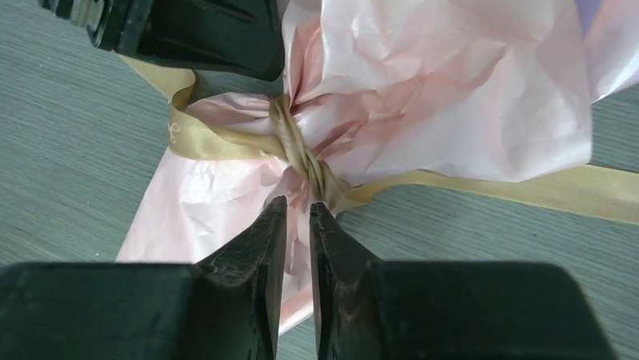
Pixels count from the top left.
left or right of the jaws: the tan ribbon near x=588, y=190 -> The answer is right.
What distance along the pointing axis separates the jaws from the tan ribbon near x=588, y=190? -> Something like 0.8 inches.
